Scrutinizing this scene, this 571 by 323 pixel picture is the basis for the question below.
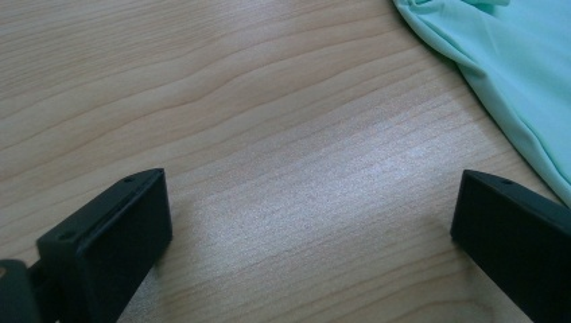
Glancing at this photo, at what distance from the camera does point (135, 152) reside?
111 mm

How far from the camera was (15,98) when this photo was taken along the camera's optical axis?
4.83 inches

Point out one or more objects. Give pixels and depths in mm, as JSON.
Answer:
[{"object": "t-shirt", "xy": [498, 61], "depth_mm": 127}]

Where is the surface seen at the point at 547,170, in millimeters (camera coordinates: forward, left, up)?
(103, -93, -3)

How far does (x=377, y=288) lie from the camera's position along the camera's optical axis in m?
0.09

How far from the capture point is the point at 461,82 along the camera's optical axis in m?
0.13

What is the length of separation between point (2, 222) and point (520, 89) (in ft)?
0.66

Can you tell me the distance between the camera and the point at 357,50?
0.442 feet

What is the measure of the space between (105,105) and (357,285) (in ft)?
0.39

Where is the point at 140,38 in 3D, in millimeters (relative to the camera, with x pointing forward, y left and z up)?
(139, 69, 59)

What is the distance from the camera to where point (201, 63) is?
0.430 feet

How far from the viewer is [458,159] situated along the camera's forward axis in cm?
10.9

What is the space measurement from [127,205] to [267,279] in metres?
0.05

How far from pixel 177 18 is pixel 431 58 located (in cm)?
12.4

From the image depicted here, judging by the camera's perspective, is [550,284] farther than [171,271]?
No

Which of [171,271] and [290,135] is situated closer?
[171,271]

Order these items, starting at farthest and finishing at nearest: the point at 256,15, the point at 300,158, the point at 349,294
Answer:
the point at 256,15 > the point at 300,158 > the point at 349,294

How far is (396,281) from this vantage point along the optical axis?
9.0cm
